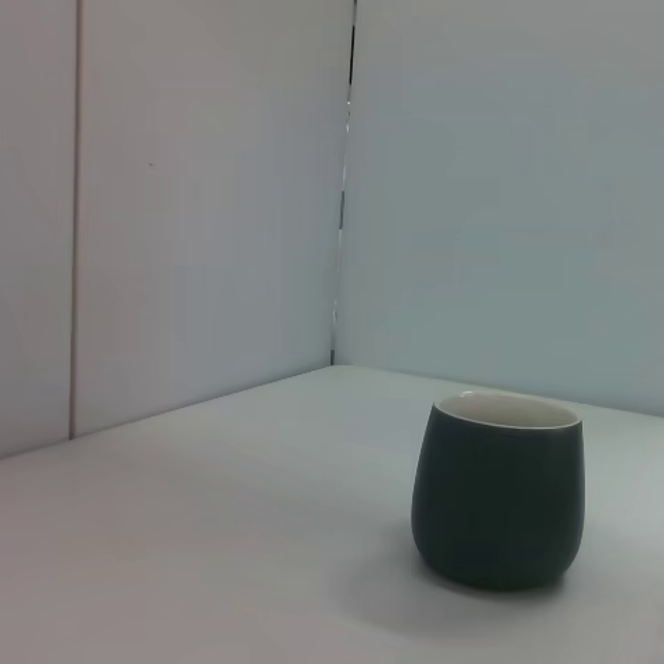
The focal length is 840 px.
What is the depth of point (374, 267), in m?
0.98
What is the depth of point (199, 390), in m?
0.78
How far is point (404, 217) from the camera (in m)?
0.96
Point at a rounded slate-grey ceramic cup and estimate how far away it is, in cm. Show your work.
Position in the image: (498, 487)
Opposite edges: (415, 484), (582, 500)
Apparent size = sqrt((582 - 415)^2 + (500 - 484)^2) = 168 px
Actual size: about 8.8 cm
Depth = focal length * actual size / apparent size = 840 * 8.8 / 168 = 44.0 cm
